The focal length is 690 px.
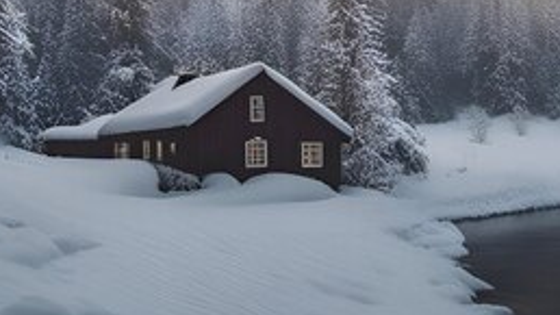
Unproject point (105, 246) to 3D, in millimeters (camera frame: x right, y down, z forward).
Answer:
(-3751, 1886, 15371)

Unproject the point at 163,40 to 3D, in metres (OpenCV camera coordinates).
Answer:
(-12.20, -12.54, 73.51)

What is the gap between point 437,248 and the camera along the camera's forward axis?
25.4 m

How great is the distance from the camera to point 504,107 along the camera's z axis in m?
77.3

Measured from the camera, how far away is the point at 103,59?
5581cm

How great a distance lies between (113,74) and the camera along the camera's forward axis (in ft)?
150

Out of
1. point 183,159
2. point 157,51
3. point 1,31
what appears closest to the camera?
point 183,159

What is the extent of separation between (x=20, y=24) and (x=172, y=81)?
14129mm

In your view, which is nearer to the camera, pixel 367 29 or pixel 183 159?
pixel 183 159

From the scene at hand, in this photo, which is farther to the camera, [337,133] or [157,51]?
[157,51]

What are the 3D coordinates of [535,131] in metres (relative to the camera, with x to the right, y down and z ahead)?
(27.77, -2.92, 74.16)

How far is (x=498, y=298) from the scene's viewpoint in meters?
18.9

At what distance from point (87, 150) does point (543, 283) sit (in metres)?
29.1

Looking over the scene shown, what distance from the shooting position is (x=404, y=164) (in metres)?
45.4

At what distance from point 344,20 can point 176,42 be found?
39.0 m

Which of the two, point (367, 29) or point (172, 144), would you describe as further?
point (367, 29)

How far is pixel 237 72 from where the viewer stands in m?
35.4

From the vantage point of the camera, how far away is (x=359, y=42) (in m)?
40.9

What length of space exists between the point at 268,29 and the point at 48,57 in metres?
20.1

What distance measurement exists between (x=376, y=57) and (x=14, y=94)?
21.7m

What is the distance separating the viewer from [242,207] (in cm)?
2997

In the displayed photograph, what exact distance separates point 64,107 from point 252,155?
2965cm

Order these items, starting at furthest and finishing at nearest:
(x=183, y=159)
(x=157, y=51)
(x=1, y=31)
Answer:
(x=157, y=51) → (x=1, y=31) → (x=183, y=159)
